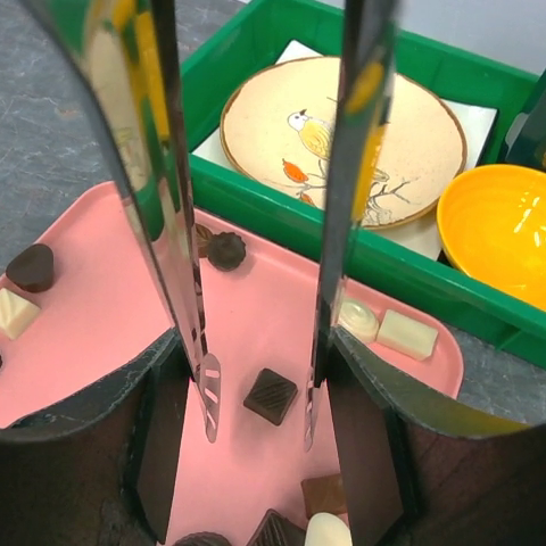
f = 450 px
Operator: If the frame were rotated by one half-turn, where would the dark chocolate located at (270, 398) sit relative to the cream-white round chocolate located at (358, 319), left or right?
Robot: right
Operator: If the dark chocolate located at (270, 398) slides right in the image, does the sideways gap between it and the cream-white round chocolate located at (358, 319) get smaller?
Robot: yes
